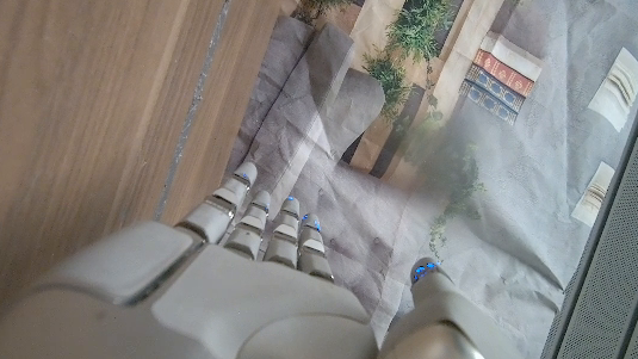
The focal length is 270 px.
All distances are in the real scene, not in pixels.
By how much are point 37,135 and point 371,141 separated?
527 mm

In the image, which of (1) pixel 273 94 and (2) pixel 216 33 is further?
(1) pixel 273 94

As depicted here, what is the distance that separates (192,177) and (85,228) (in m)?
0.187

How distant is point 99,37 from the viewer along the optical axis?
14.1 cm

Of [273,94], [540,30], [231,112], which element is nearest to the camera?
[231,112]

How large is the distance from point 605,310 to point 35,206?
173.6 cm

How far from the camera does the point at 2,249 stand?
11.9 cm

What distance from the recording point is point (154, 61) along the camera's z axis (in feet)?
0.640

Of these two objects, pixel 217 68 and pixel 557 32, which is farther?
pixel 557 32

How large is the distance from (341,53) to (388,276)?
1.443 feet

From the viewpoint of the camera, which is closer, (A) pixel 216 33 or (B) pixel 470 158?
(A) pixel 216 33

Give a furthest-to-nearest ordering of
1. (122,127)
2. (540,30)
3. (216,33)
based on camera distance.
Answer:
(540,30) → (216,33) → (122,127)

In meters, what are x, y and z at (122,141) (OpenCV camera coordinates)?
(-0.142, -0.025, 0.186)

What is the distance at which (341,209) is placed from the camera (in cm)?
57.5

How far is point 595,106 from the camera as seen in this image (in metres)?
0.630

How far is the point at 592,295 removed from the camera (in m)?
1.201

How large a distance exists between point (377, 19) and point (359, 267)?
0.471 meters

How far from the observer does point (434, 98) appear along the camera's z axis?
58.1 cm

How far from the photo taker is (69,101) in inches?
5.27

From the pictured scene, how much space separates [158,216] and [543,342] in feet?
2.769

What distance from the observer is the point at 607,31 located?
2.059 feet

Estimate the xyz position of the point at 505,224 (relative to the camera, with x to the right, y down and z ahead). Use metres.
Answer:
(0.406, 0.094, 0.609)

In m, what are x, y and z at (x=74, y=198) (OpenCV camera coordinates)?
(-0.152, 0.011, 0.156)
